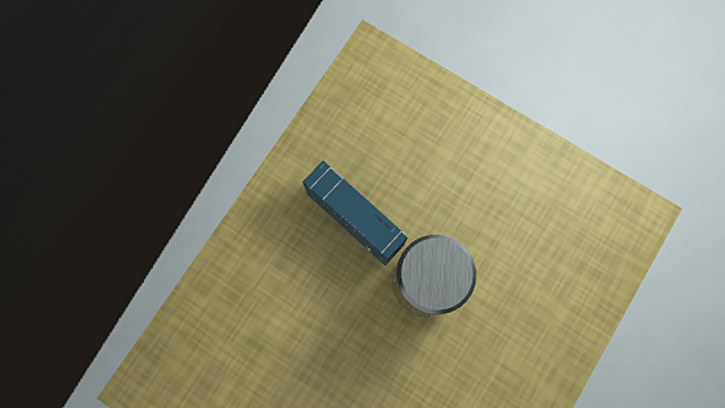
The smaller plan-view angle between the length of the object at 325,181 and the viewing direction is 47°.
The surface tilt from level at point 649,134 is 0°.
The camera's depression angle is 78°.
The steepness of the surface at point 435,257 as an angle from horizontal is 0°.
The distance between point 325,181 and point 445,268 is 0.15 m.
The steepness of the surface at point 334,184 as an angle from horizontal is 0°.
